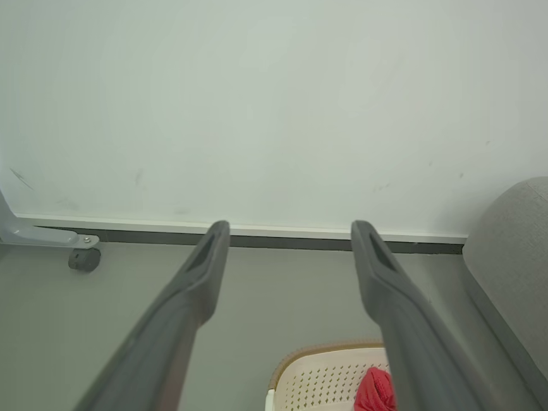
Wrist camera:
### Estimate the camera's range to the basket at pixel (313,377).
Approximately 460mm.

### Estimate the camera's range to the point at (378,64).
Approximately 585mm.

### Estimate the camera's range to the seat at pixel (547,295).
Approximately 467mm.

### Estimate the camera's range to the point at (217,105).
Approximately 621mm.

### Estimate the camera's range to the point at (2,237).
Approximately 668mm.

